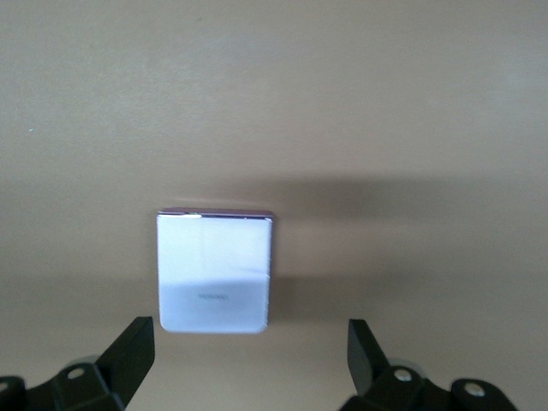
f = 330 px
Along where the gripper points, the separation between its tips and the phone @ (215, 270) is 6.6 centimetres.
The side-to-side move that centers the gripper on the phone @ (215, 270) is 3.0 centimetres to the left.
